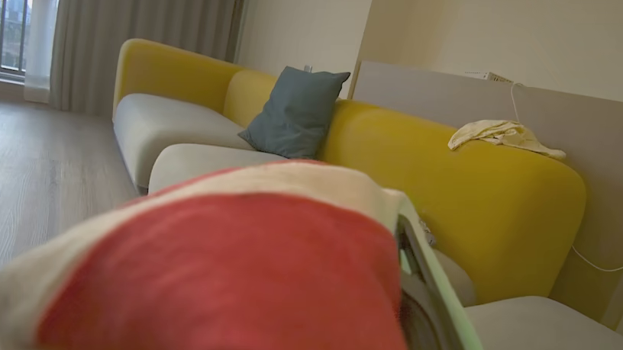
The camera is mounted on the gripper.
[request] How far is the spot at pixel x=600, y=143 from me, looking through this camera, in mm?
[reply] It's roughly 944 mm from the lens.
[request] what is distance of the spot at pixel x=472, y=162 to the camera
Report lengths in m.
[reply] 0.995 m, roughly.
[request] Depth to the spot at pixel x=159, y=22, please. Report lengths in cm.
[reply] About 323.7 cm from the camera.
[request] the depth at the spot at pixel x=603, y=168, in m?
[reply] The depth is 0.934 m.
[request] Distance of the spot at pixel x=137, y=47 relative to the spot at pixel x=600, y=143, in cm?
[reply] Somewhere around 252.7 cm.
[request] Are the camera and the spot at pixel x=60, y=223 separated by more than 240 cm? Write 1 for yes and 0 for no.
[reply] 0
